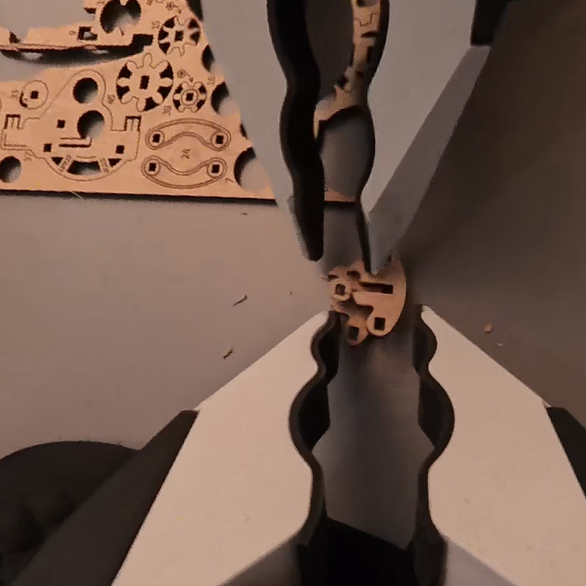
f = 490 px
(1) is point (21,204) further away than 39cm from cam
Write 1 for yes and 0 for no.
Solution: 0
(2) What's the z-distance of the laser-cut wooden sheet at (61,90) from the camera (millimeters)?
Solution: 210mm from the camera.
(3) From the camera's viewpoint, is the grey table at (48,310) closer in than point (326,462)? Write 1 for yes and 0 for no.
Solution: 0
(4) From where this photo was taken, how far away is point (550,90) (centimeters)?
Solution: 15.4cm from the camera.
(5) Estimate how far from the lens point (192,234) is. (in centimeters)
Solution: Looks like 18.3cm.
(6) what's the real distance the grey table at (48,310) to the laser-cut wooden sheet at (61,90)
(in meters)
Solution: 0.082m
